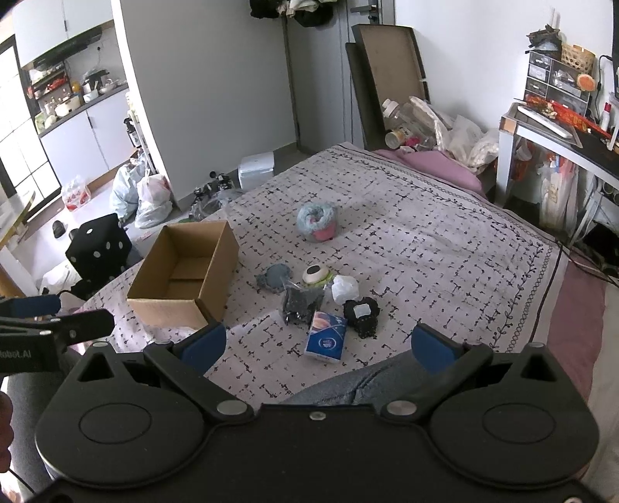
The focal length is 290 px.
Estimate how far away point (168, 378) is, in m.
0.064
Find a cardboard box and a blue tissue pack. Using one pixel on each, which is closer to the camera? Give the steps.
Cardboard box: at (181, 283), depth ≈ 53.6 cm
Blue tissue pack: at (327, 332), depth ≈ 39.9 cm
Comparison: 39.9 < 53.6
Answer: blue tissue pack
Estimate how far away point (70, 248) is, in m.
1.020
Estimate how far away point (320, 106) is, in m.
1.525
